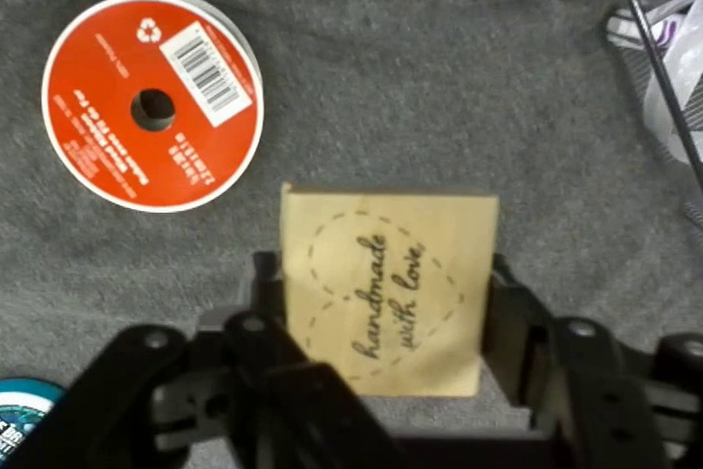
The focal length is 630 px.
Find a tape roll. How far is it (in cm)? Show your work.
Position in the image: (152, 92)
Opposite edges: (42, 100), (262, 100)
Size in pixels = 262 − 42 = 220 px
Real size ≈ 10.0 cm
Depth = focal length × real size / size in pixels = 630 × 10.0 / 220 = 28.6 cm
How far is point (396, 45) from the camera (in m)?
0.301
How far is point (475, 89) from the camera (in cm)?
31.2
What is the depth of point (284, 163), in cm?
32.6
